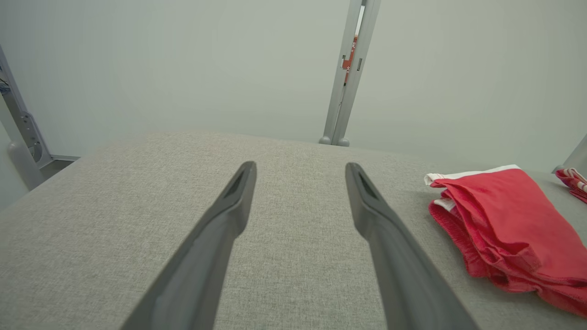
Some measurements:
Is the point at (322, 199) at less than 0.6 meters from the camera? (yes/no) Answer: Yes.
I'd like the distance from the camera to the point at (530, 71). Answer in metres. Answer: Depth: 0.659 meters.
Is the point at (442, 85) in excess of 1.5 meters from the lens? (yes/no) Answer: No.
